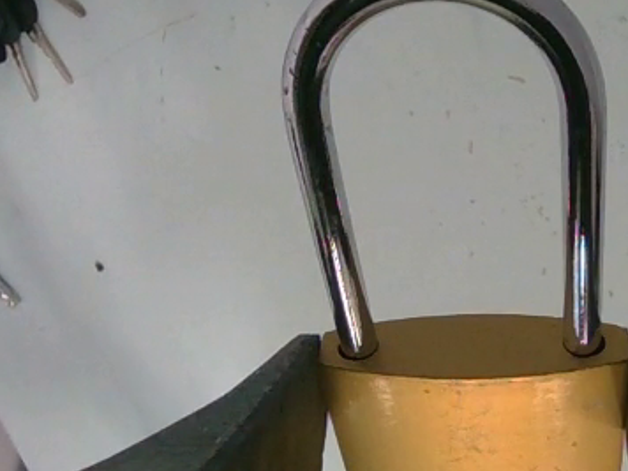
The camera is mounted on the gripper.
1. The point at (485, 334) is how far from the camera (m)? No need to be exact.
0.15
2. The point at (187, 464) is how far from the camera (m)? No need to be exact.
0.09
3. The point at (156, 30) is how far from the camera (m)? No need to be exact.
0.41
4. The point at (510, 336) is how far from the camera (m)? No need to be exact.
0.15
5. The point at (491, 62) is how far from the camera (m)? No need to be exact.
0.30
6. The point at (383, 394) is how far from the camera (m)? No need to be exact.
0.14
